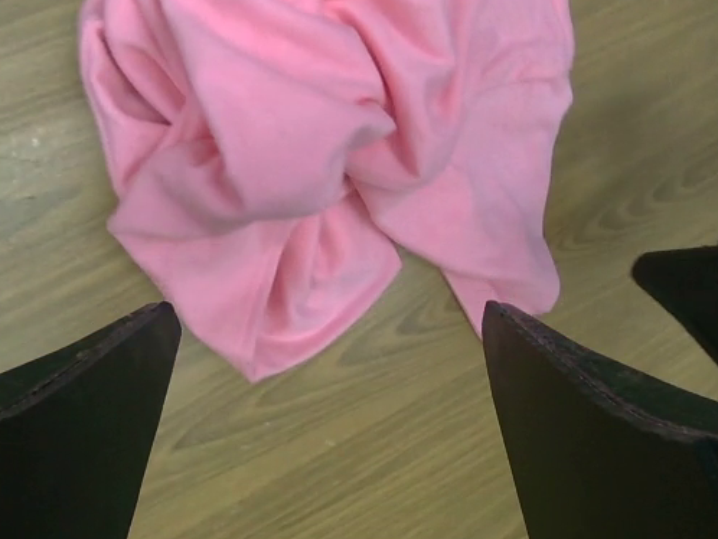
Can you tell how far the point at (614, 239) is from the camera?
Approximately 33.7 centimetres.
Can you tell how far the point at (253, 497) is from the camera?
Approximately 29.5 centimetres.
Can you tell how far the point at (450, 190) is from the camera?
Approximately 28.3 centimetres.
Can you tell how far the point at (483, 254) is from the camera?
Approximately 29.1 centimetres.
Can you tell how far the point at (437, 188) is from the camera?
Approximately 27.9 centimetres.
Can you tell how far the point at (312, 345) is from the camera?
Approximately 27.8 centimetres.
